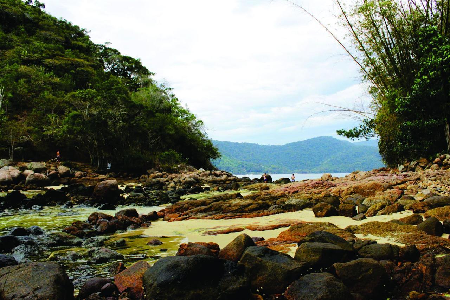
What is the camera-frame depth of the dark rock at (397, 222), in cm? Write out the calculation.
Edge pixels: (388, 220), (405, 224)
True size across the view ≈ 31.6 cm
Apparent size = √((405 − 388)² + (224 − 220)²) = 17 px
Focal length ≈ 280 px
Depth = focal length × true size ÷ apparent size = 280 × 31.6 ÷ 17 = 520.5 cm
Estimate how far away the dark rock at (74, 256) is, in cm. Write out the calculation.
Edge pixels: (66, 257), (79, 253)
True size across the view ≈ 22.1 cm
Apparent size = √((79 − 66)² + (257 − 253)²) = 14 px
Depth = focal length × true size ÷ apparent size = 280 × 22.1 ÷ 14 = 442.0 cm
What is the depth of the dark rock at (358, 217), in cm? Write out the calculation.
Edge pixels: (352, 219), (365, 215)
True size across the view ≈ 30.7 cm
Apparent size = √((365 − 352)² + (219 − 215)²) = 14 px
Depth = focal length × true size ÷ apparent size = 280 × 30.7 ÷ 14 = 614.0 cm
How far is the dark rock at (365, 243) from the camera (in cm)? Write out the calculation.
Edge pixels: (354, 249), (375, 240)
True size across the view ≈ 31.8 cm
Apparent size = √((375 − 354)² + (249 − 240)²) = 23 px
Depth = focal length × true size ÷ apparent size = 280 × 31.8 ÷ 23 = 387.1 cm
